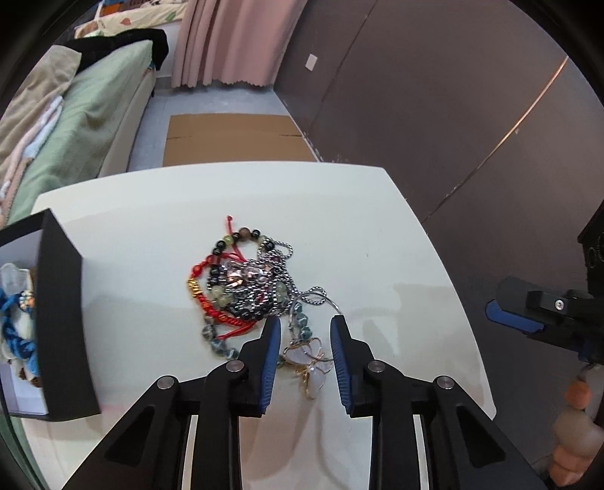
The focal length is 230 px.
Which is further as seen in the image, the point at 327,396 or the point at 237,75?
the point at 237,75

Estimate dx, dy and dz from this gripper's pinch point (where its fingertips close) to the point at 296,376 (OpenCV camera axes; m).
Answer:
(-0.004, 0.040, 0.008)

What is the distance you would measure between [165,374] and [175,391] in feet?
0.23

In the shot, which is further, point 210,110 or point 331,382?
point 210,110

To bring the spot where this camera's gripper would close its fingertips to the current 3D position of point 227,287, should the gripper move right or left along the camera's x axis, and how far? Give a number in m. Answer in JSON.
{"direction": "left", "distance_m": 0.049}

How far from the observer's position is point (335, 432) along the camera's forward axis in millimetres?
125

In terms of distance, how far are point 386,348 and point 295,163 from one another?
206 millimetres

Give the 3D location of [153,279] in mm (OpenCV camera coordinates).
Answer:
(-103, 12, 135)

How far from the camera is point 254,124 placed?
1.01 m

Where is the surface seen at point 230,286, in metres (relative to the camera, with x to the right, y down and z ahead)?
(-0.048, 0.016, 0.145)

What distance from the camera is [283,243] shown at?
0.18m

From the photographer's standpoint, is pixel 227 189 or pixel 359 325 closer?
pixel 359 325

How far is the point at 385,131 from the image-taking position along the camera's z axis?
2.133ft

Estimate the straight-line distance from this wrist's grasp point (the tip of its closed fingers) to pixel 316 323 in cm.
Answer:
3.4

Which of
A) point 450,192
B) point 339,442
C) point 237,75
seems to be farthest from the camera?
point 237,75

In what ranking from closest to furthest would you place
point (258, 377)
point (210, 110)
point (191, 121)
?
point (258, 377) → point (191, 121) → point (210, 110)

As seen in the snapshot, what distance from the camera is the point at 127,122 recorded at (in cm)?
47.1

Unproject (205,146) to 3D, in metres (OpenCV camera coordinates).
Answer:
(-0.419, -0.493, 0.834)

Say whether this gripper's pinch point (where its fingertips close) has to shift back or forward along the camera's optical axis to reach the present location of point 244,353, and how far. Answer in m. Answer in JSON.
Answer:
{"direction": "back", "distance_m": 0.043}

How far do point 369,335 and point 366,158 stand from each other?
0.75 m

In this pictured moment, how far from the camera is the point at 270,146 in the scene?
956 millimetres

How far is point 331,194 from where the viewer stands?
0.23m

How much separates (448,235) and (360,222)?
18.02 inches

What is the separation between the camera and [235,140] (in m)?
0.91

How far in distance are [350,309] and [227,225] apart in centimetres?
11.7

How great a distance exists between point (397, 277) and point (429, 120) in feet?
1.88

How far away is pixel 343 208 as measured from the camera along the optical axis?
0.23 m
